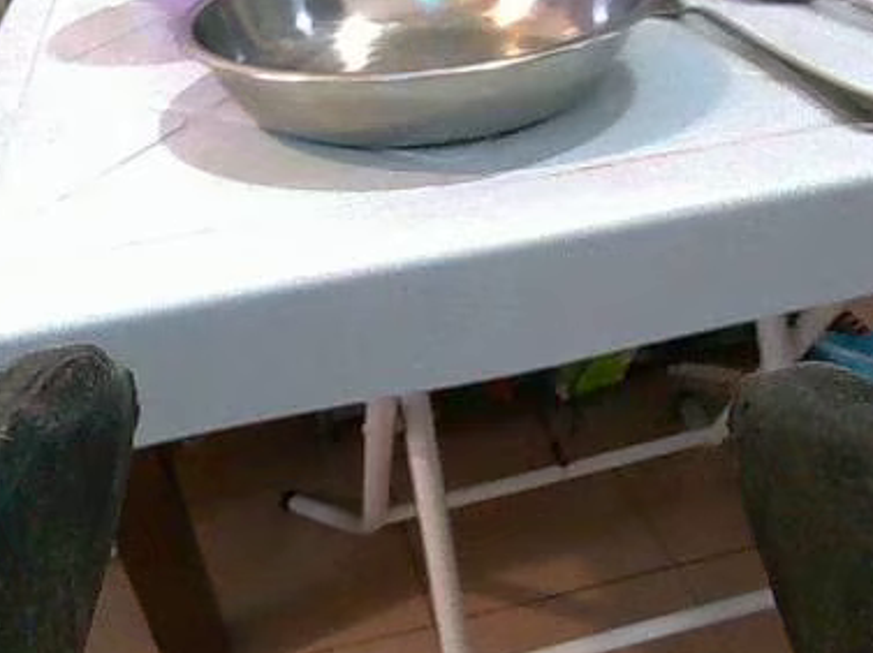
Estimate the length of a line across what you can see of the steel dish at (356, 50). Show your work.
True span ≈ 12.6 cm
Edge pixels: (204, 63), (631, 28)
Apparent span = √((631 − 204)² + (63 − 28)²) = 428 px
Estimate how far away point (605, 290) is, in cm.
24.0
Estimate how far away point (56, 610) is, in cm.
7.9
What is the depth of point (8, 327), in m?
0.220
